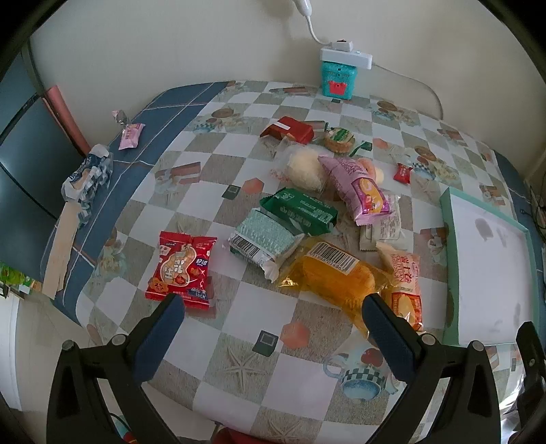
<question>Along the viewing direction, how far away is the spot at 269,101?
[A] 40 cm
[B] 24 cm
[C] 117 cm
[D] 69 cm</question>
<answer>A</answer>
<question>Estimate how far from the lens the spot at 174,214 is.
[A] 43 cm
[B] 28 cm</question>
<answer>B</answer>
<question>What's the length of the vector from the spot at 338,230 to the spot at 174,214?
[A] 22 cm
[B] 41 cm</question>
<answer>A</answer>
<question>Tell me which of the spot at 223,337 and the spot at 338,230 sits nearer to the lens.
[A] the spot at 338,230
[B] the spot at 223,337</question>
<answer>B</answer>
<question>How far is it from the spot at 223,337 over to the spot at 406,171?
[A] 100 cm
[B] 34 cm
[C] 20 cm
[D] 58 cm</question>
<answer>B</answer>
